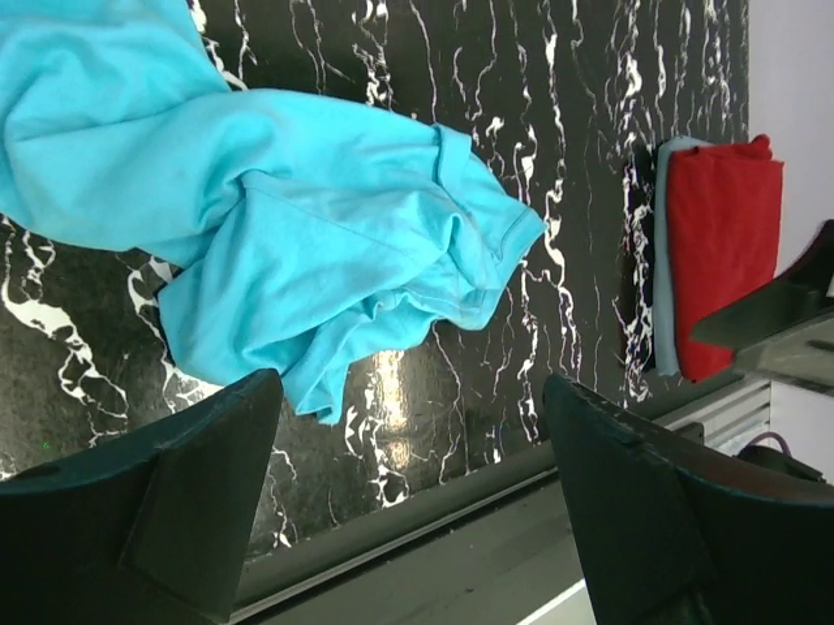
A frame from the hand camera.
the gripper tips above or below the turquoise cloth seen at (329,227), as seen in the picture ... below
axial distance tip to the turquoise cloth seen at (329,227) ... 14.6 centimetres
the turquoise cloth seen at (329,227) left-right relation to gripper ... left
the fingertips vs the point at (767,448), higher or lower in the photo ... higher
